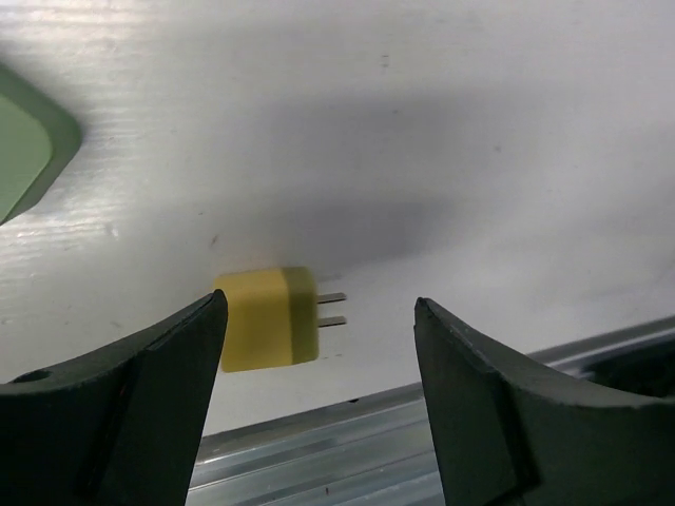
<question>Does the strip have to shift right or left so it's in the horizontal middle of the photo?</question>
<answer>Right</answer>
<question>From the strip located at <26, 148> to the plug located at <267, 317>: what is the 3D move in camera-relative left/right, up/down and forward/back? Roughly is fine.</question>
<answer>7 centimeters right, 6 centimeters down, 5 centimeters forward</answer>
